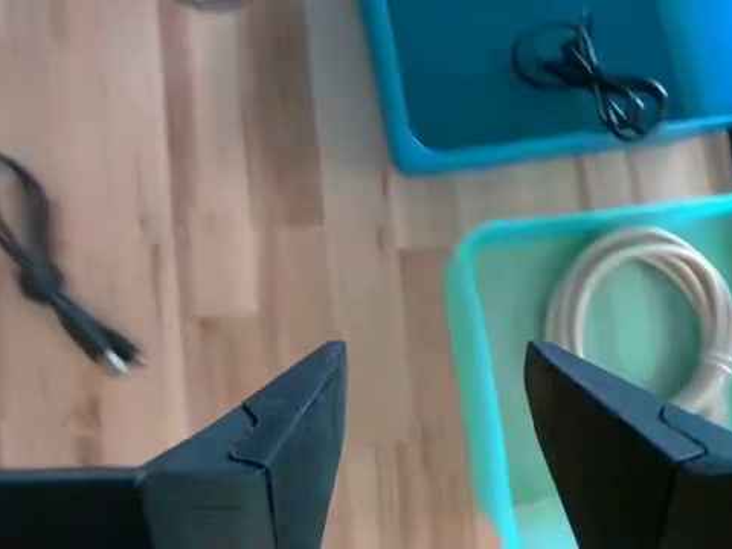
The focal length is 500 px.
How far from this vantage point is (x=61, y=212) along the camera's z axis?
0.289 meters

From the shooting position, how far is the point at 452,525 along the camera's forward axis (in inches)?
12.12

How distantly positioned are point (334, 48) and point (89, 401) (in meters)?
0.260

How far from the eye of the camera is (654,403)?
0.237 feet

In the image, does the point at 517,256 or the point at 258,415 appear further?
the point at 517,256

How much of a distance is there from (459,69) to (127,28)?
0.690ft

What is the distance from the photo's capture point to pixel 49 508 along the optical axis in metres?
0.036

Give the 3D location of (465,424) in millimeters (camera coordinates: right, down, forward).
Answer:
(65, 97, 315)

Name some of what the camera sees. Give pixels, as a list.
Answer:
- black cable (595,69)
- white cable (670,311)

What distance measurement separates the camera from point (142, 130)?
0.985 feet

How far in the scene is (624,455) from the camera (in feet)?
0.219

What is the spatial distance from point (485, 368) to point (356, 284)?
0.323 ft

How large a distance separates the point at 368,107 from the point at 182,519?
31.3cm

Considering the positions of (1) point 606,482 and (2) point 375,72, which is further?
(2) point 375,72

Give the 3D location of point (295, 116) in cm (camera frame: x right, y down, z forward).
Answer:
(-4.4, -10.0, 31.6)

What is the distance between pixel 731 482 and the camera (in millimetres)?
49

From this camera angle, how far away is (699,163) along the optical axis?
361mm
